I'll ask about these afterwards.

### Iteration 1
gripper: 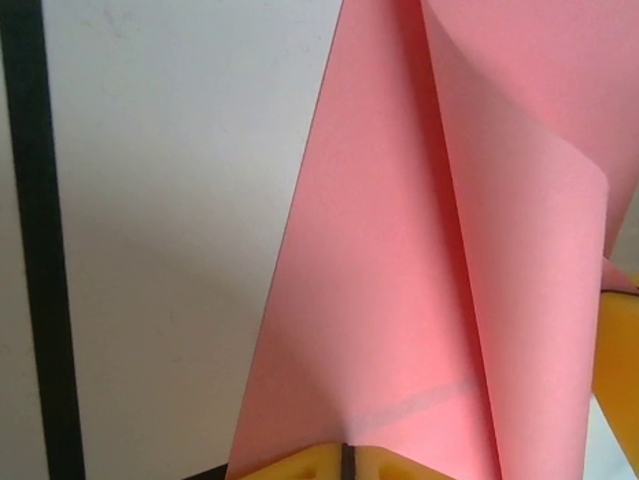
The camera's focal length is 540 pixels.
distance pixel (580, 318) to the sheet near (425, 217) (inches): 1.4

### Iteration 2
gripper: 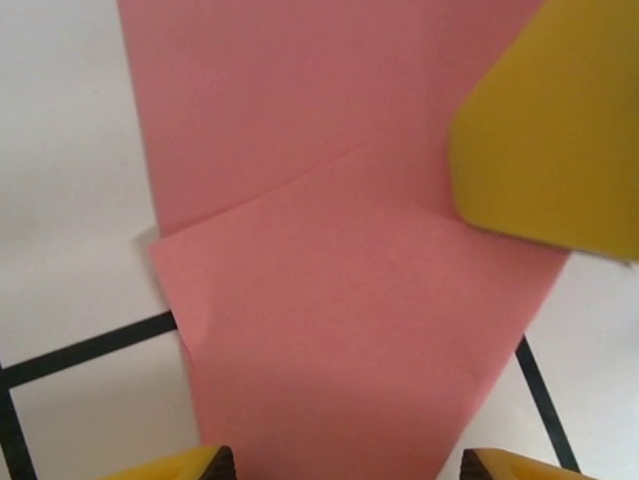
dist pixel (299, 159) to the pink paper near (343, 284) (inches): 1.1
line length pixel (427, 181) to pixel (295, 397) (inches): 2.2
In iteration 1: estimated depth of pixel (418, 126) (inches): 3.5

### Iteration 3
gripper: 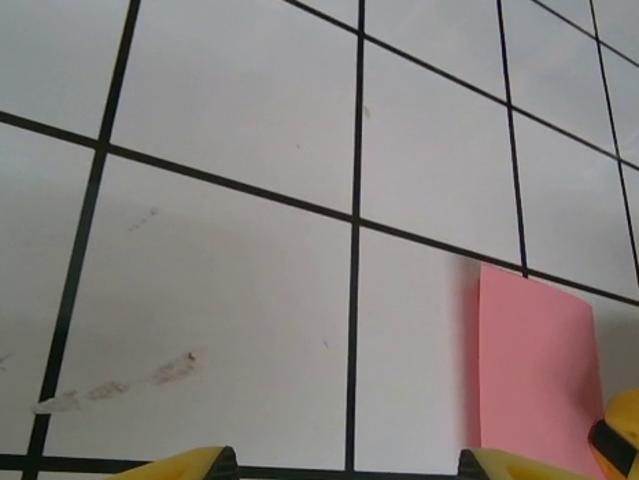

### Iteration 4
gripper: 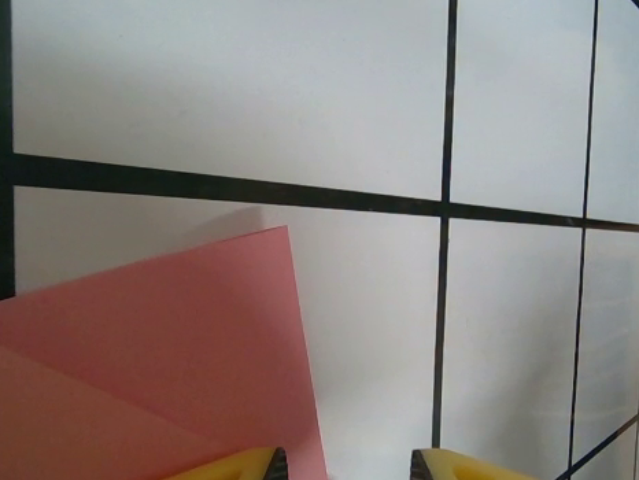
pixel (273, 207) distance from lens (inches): 3.9
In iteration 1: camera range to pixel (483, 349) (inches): 4.0

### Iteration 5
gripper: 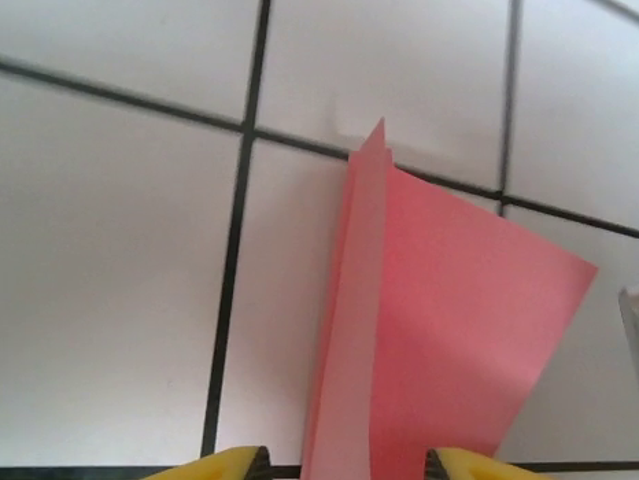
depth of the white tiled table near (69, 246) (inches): 5.6
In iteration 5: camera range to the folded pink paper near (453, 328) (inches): 7.4
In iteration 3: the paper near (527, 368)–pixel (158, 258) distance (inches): 6.7
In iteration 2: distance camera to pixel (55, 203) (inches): 4.3
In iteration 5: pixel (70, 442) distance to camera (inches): 5.4
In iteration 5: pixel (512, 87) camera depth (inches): 8.4
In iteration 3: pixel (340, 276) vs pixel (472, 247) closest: pixel (340, 276)
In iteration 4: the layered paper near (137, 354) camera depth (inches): 3.1
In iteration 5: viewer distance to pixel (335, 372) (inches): 6.4
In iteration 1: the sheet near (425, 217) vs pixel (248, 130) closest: pixel (248, 130)
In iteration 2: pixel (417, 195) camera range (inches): 4.8
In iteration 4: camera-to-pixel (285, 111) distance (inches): 3.9
